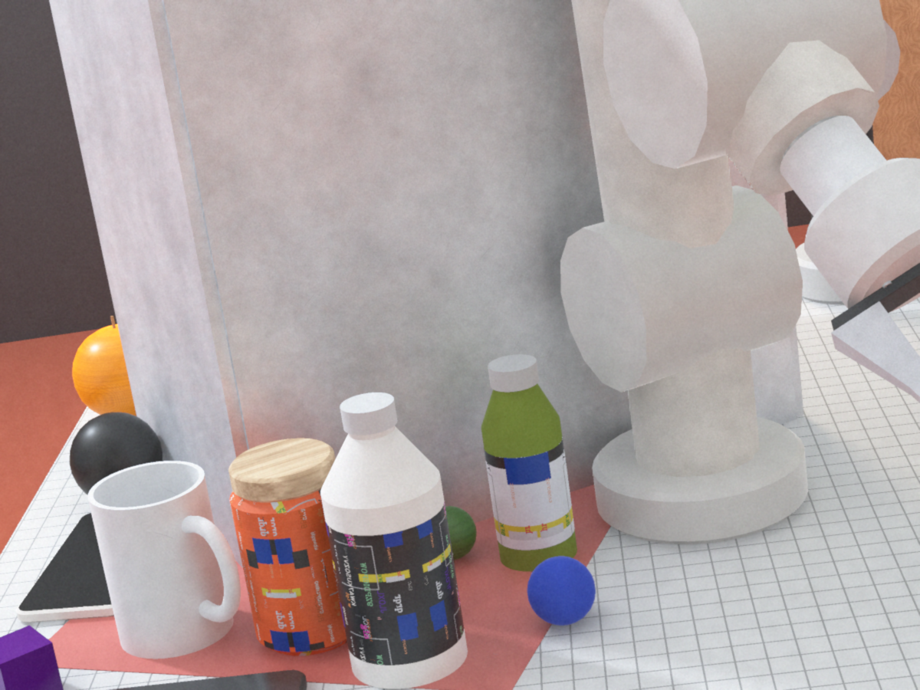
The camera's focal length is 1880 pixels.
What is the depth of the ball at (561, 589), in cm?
106.3
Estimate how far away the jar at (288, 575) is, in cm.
110.2
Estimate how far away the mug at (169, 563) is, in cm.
116.3
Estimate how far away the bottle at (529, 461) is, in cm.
115.7
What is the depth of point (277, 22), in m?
1.110
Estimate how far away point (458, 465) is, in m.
1.234
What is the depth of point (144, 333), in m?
1.325
